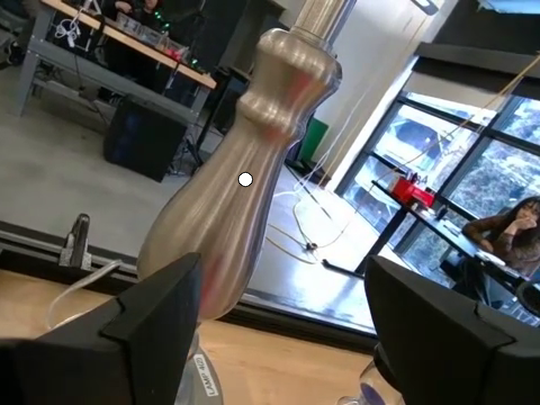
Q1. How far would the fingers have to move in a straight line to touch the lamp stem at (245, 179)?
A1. 64 millimeters

